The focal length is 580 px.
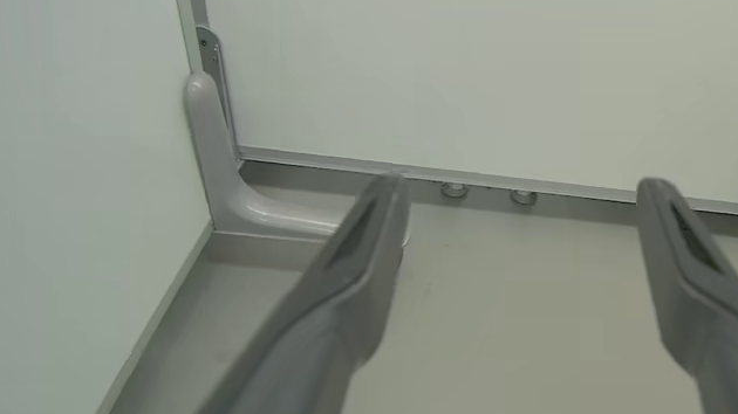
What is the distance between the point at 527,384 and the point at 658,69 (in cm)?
38.7

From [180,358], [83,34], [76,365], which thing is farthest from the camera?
[180,358]

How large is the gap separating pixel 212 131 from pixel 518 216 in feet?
1.393

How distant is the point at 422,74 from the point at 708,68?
0.336 metres

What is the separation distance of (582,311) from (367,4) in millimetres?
440

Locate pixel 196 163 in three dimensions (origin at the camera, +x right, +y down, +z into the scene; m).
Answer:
(-0.166, -0.045, 0.613)

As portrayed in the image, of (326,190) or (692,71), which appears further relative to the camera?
(326,190)

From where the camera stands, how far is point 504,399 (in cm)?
59.1

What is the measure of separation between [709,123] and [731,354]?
2.240ft

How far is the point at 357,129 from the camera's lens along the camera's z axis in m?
0.728

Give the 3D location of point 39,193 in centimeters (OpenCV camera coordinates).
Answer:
(-20.1, -1.0, 40.3)

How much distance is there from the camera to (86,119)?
0.437 metres

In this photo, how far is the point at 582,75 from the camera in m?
0.618

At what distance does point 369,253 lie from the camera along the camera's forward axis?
0.089 metres

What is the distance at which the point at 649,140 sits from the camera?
0.659 meters

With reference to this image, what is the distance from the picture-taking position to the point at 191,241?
632mm

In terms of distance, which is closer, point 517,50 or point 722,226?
point 517,50

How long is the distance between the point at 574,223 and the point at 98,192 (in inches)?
23.02

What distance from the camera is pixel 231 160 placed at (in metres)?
0.635

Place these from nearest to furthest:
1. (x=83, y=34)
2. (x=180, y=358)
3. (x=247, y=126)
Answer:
(x=83, y=34) → (x=180, y=358) → (x=247, y=126)

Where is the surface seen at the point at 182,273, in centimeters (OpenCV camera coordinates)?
(-17.9, 6.4, 62.3)

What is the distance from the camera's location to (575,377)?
60.2 cm

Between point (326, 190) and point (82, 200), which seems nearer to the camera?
point (82, 200)
